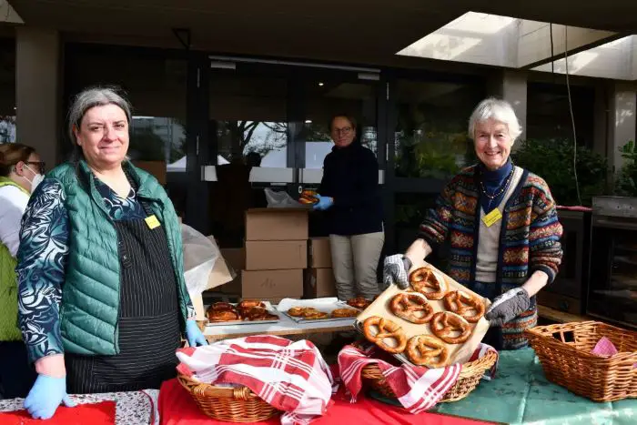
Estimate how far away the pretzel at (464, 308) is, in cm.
164.8
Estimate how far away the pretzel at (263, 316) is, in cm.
305.7
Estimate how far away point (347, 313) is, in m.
3.176
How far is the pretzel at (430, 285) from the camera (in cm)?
173.3
